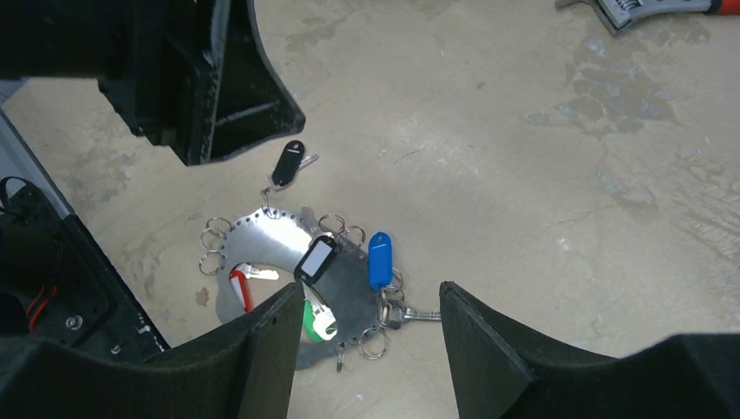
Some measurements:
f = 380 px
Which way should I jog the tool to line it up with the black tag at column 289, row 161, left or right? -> It's left for the black tag at column 289, row 161.
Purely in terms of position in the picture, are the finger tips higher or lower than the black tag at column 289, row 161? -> The finger tips are lower in the picture.
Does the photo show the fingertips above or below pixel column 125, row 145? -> In the photo, the fingertips are below pixel column 125, row 145.
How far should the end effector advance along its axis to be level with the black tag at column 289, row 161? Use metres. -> About 0.208 m, forward only.
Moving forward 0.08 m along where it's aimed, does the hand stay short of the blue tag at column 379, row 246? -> yes
